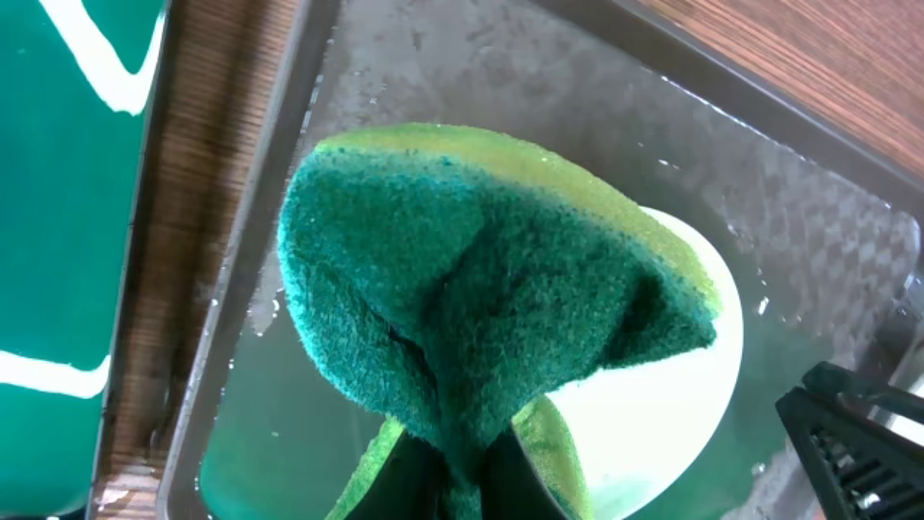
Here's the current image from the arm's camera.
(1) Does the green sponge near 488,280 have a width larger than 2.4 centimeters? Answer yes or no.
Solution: Yes.
